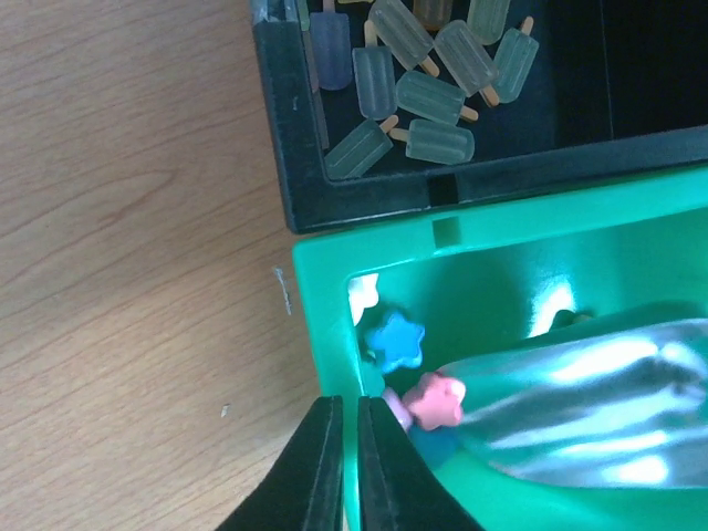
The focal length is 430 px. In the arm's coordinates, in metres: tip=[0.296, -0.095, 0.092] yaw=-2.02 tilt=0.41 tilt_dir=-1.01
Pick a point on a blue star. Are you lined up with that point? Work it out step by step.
Blue star: at (396, 340)
Going straight down, the gripper lands at: (353, 423)
Error right in the image ≈ 0.032 m
Error up in the image ≈ 0.001 m
Image right, in the arm's axes = (cos(yaw), sin(yaw)) = (cos(-2.02), sin(-2.02)) = (-0.434, -0.901)
Image up, in the arm's axes = (-sin(yaw), cos(yaw)) = (0.901, -0.434)
Move = error right * image right + error up * image up = 0.032 * (-0.434, -0.901) + 0.001 * (0.901, -0.434) = (-0.013, -0.029) m
Target = tip + move = (0.296, -0.095) + (-0.013, -0.029) = (0.283, -0.124) m
Length of the move = sqrt((-0.013)^2 + (-0.029)^2) = 0.032 m
Lined up (within 0.02 m)? 0.032 >= 0.02, so no
